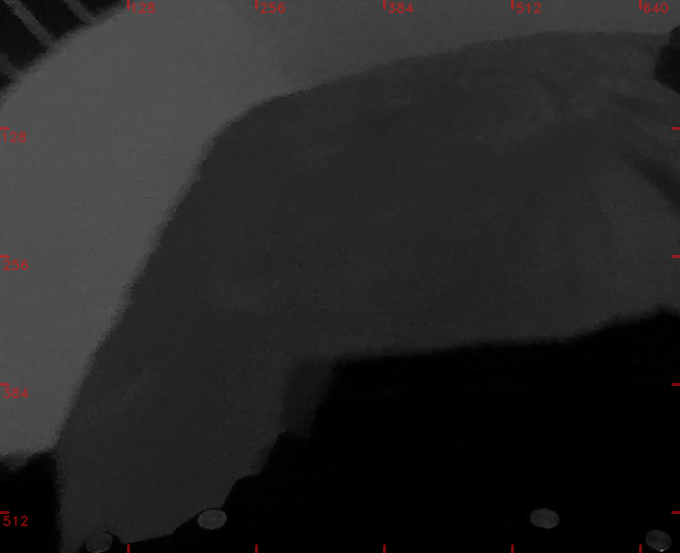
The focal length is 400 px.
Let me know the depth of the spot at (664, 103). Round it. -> Around 22 cm
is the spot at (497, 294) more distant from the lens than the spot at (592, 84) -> No
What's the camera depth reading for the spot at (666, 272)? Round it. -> Around 16 cm
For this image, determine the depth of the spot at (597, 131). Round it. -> Around 24 cm
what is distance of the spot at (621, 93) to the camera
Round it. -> Around 25 cm
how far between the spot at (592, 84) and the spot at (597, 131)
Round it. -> Around 8 cm
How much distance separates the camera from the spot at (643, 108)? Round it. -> Around 23 cm
